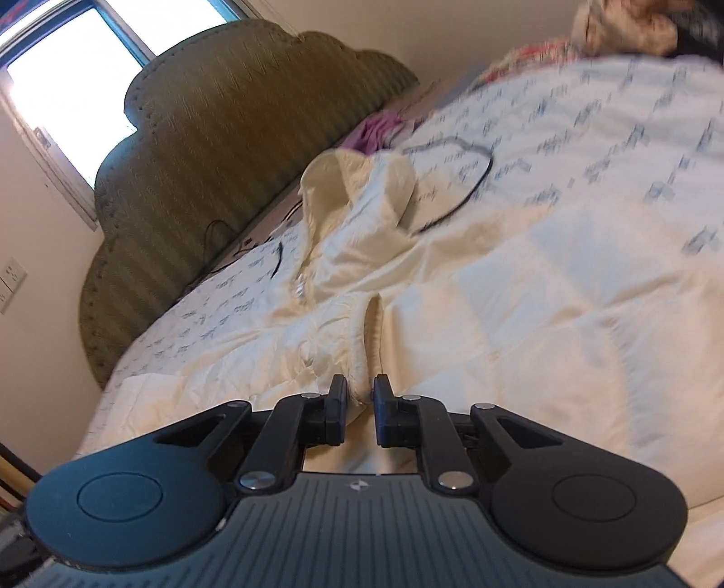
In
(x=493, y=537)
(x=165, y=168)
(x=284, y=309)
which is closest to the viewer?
(x=493, y=537)

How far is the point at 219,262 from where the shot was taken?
1.039 m

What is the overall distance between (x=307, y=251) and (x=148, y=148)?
0.915 meters

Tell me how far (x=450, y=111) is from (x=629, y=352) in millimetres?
582

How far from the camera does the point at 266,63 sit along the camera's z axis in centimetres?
110.2

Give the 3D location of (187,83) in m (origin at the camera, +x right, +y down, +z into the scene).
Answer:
(-0.620, -0.795, 0.921)

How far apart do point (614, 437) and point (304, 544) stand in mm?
113

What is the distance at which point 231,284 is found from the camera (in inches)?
22.13

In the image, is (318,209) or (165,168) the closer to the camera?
(318,209)

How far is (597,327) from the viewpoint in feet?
0.381

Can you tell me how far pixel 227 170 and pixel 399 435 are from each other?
119.5 cm

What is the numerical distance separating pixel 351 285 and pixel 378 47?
6.110ft

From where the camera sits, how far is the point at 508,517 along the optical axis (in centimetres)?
4.4

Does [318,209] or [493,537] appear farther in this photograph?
[318,209]

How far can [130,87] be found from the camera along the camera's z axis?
794 mm

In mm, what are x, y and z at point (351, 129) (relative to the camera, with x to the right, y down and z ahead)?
(-28, -782, 1388)

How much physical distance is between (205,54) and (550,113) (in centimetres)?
127.4

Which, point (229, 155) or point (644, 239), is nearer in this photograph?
point (644, 239)

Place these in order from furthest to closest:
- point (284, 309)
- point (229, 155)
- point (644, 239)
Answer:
point (229, 155), point (284, 309), point (644, 239)

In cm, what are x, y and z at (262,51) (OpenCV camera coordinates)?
(-40.0, -104.8, 108.3)

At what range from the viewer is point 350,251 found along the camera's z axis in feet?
0.951

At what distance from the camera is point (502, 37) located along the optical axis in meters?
1.210

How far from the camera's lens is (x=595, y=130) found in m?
0.242
